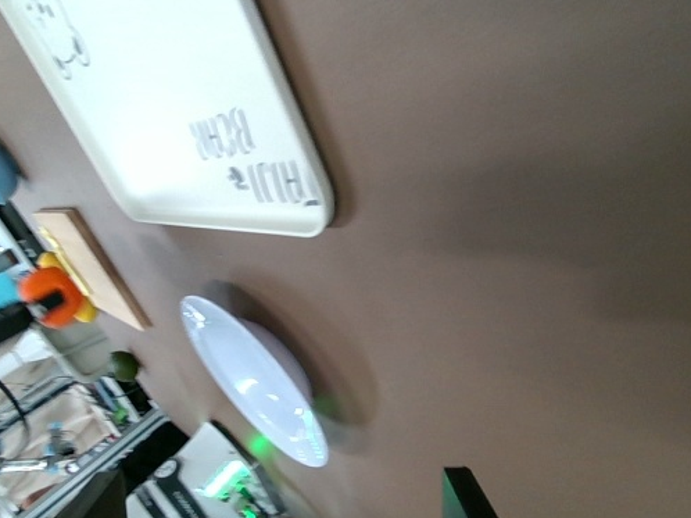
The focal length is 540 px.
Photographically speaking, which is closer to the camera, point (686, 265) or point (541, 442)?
point (686, 265)

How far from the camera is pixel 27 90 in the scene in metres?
0.662

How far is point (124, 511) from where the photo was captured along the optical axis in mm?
145

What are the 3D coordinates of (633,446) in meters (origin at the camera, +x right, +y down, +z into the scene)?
(0.138, 0.090, 0.259)

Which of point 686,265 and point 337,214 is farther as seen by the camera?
point 337,214

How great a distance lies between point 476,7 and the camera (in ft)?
0.638

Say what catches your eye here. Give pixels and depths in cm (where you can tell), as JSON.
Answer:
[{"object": "orange", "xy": [46, 289]}, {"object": "plate", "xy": [264, 397], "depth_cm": 60.4}, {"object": "tray", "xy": [151, 84], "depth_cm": 39.8}]

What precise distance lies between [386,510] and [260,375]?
20.3cm

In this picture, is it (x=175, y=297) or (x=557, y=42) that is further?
(x=175, y=297)

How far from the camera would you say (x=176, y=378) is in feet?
3.449

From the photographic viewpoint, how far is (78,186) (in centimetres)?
74.5

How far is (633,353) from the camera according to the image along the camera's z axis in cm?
22.9

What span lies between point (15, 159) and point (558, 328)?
1028mm

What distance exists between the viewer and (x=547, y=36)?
0.600 feet

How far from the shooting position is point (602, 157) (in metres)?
0.192

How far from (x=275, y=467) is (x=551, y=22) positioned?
2.683 ft

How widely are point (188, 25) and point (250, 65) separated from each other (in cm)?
5.8

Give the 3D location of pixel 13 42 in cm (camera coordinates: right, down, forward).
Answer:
(-37.3, -24.3, 59.0)
